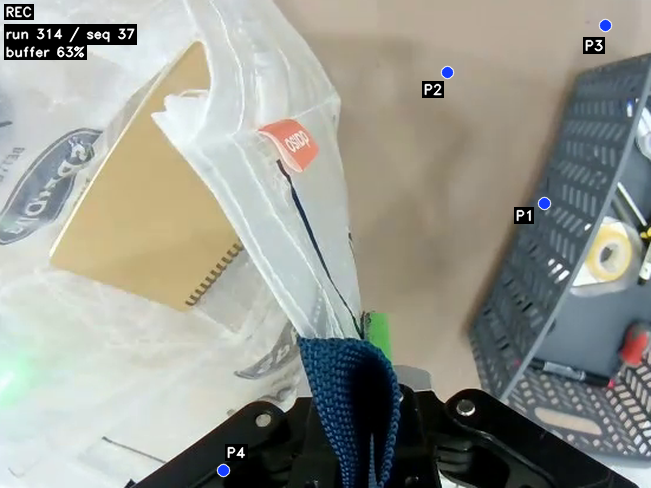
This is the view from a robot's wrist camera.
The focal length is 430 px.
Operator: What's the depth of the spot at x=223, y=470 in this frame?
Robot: about 8.2 centimetres
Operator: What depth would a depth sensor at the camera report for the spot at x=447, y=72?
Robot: about 32.4 centimetres
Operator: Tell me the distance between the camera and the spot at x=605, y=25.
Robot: about 29.8 centimetres
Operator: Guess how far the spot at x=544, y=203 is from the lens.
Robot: about 31.0 centimetres
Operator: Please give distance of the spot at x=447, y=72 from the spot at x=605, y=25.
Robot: about 17.0 centimetres
